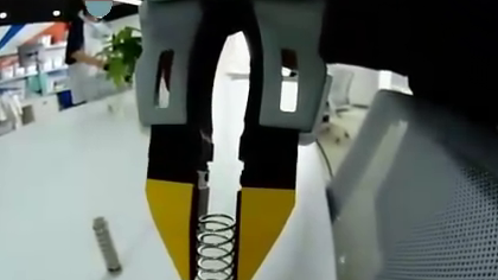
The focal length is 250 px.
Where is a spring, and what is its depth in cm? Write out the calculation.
Location: (215, 263)
Edges: (197, 268), (234, 268)
Size in the image = 234 - 197 = 37 px
Physical size ~ 1.5 cm
Distance = focal length * physical size / size in the image = 250 * 1.5 / 37 = 10.1 cm
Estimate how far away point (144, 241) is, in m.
0.250
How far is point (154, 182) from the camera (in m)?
0.096
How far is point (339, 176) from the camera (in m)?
0.332
